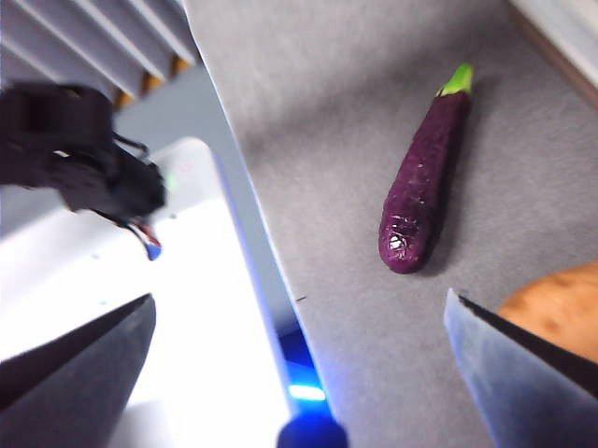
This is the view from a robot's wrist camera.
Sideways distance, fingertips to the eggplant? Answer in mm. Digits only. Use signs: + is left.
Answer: -84
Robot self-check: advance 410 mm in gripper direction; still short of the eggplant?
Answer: No.
